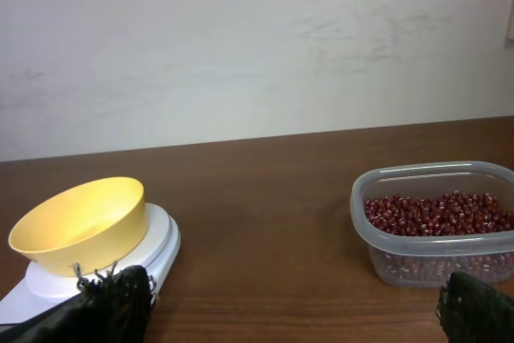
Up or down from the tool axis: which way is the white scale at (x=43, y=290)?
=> down
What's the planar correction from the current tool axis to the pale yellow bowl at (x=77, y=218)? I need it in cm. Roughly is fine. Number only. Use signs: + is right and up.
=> (-26, -12)
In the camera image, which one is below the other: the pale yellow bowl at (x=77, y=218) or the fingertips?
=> the fingertips
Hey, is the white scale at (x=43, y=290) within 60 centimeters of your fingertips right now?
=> yep
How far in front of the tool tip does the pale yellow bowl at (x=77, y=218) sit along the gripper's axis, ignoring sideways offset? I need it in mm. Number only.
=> 222
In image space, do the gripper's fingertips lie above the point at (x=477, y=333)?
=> yep
